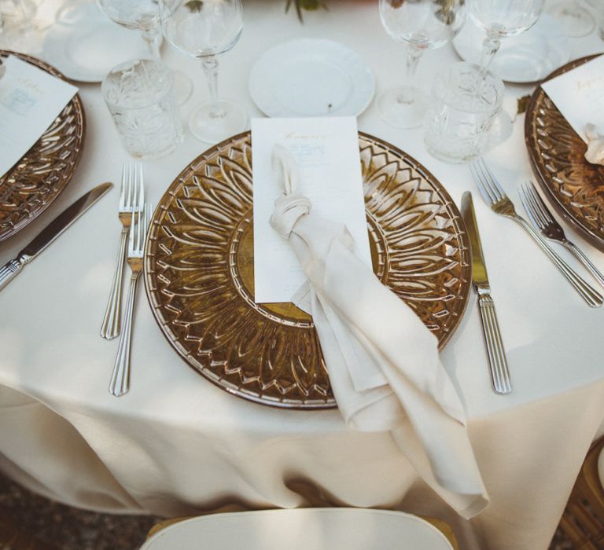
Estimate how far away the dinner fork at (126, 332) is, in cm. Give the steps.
Edge pixels: (144, 203), (119, 396)
Real size ≈ 23.2 cm
Size in the image = √((144 - 119)² + (396 - 203)²) = 195 px
Focal length ≈ 540 px
Depth = focal length × real size / size in the image = 540 × 23.2 / 195 = 64.2 cm
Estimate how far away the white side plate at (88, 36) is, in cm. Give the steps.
Edge pixels: (68, 0), (143, 57)
Real size ≈ 15.3 cm
Size in the image = √((143 - 68)² + (57 - 0)²) = 94 px
Depth = focal length × real size / size in the image = 540 × 15.3 / 94 = 87.9 cm
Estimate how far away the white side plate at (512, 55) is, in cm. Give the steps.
Edge pixels: (455, 52), (570, 45)
Real size ≈ 18.6 cm
Size in the image = √((570 - 455)² + (52 - 45)²) = 115 px
Depth = focal length × real size / size in the image = 540 × 18.6 / 115 = 87.3 cm
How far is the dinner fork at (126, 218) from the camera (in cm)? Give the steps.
Edge pixels: (135, 162), (112, 339)
Real size ≈ 23.4 cm
Size in the image = √((135 - 112)² + (339 - 162)²) = 178 px
Depth = focal length × real size / size in the image = 540 × 23.4 / 178 = 71.0 cm
